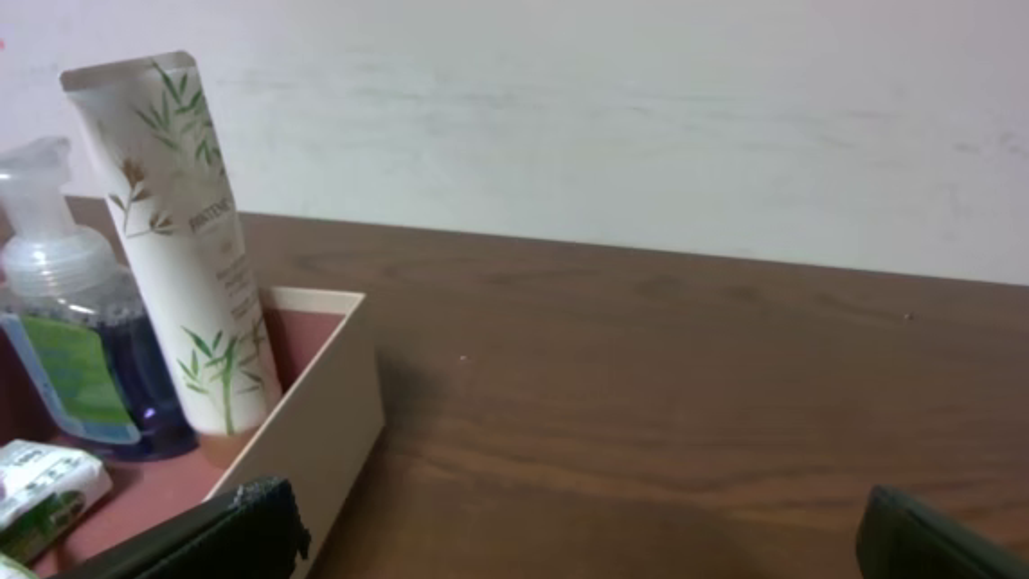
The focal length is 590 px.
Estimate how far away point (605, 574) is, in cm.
28.0
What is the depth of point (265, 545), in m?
0.087
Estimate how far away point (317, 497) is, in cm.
27.7
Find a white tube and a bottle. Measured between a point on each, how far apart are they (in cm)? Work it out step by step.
White tube: pixel (137, 96), depth: about 24.2 cm
Bottle: pixel (74, 317), depth: about 27.7 cm
Gap in the image plane: about 10.9 cm
Depth gap = 27.7 - 24.2 = 3.5 cm
Total distance = sqrt(gap in the image plane^2 + depth gap^2) = sqrt(10.9^2 + 3.5^2) = 11.4 cm
